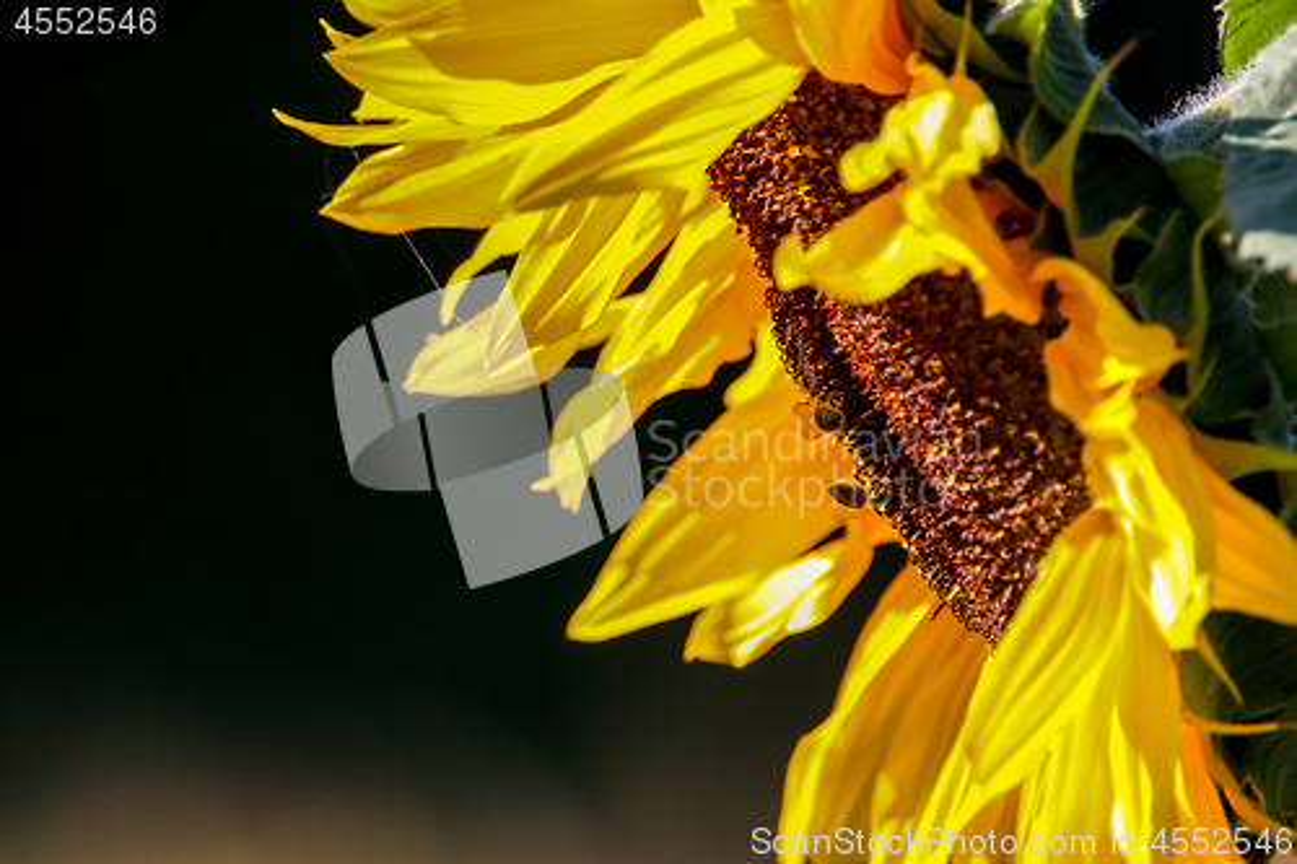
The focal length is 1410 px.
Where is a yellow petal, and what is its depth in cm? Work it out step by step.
Location: (665, 343)
Edge pixels: (556, 481), (743, 245)
Apparent size = √((743 - 556)² + (481 - 245)²) = 301 px
Actual size ≈ 5.8 cm
Depth = focal length · actual size / apparent size = 1410 · 5.8 / 301 = 27.2 cm
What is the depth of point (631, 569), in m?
0.27
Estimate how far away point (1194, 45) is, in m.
0.40
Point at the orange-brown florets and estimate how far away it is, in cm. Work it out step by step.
Location: (911, 374)
Edge pixels: (771, 115), (1031, 582)
Apparent size = √((1031 - 771)² + (582 - 115)²) = 534 px
Actual size ≈ 8.5 cm
Depth = focal length · actual size / apparent size = 1410 · 8.5 / 534 = 22.4 cm
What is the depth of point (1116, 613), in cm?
21.1
